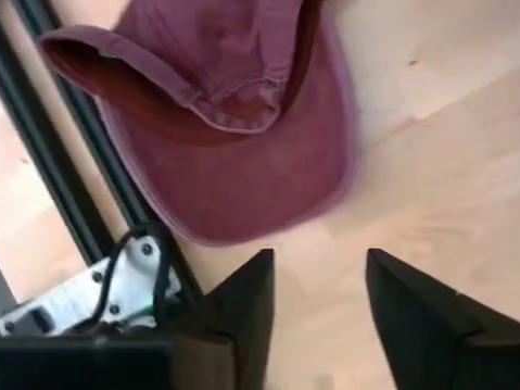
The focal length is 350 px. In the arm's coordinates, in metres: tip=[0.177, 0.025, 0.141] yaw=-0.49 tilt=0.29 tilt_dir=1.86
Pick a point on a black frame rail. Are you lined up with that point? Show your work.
Black frame rail: pixel (66, 186)
Going straight down, the gripper lands at: (343, 198)
Offset right in the picture ~ -0.224 m
Offset up in the picture ~ 0.005 m
Picture right, in the arm's axes = (cos(yaw), sin(yaw)) = (cos(-0.49), sin(-0.49)) = (0.882, -0.471)
Picture up, in the arm's axes = (-sin(yaw), cos(yaw)) = (0.471, 0.882)
Move = offset right * picture right + offset up * picture up = -0.224 * (0.882, -0.471) + 0.005 * (0.471, 0.882) = (-0.195, 0.110) m
New position = tip + move = (0.177, 0.025) + (-0.195, 0.110) = (-0.018, 0.135) m
Distance to move = sqrt((-0.195)**2 + 0.110**2) = 0.224 m
Lined up (within 0.02 m)? 0.224 >= 0.02, so no
